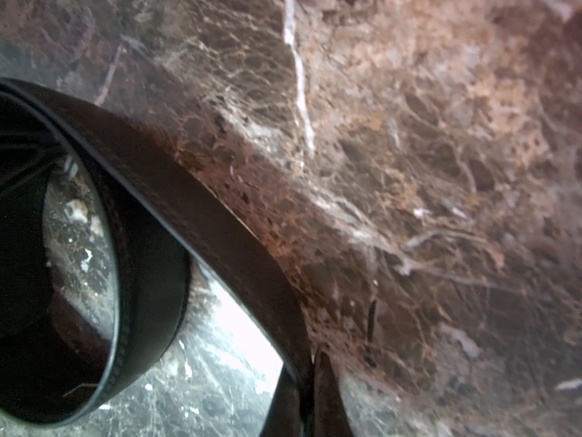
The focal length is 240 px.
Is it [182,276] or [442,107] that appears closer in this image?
[442,107]

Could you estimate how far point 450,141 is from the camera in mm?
83

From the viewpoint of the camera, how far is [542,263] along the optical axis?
3.04 inches

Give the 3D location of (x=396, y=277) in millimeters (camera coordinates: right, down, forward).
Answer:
(40, 21, 91)

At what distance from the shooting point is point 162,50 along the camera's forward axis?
115 mm

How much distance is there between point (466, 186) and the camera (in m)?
0.082

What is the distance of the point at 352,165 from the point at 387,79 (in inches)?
1.20

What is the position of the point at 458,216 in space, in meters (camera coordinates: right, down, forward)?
(0.059, -0.001, 0.084)

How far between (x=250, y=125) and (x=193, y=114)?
1.12 inches

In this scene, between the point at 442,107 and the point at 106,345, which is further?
the point at 106,345

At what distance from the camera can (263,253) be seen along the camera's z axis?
100mm

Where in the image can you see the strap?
(184,212)

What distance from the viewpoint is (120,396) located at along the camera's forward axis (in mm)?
139

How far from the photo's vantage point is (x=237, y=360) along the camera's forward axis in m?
0.114

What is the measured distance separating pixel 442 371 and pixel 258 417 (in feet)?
0.272

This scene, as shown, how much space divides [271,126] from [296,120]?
1.1cm

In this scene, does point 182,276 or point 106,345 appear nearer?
point 182,276

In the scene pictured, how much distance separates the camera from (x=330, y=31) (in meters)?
0.092
